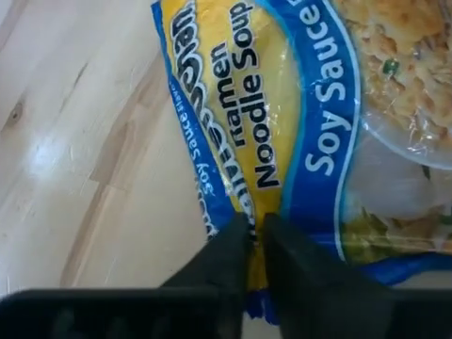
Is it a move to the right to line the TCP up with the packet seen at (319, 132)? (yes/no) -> yes
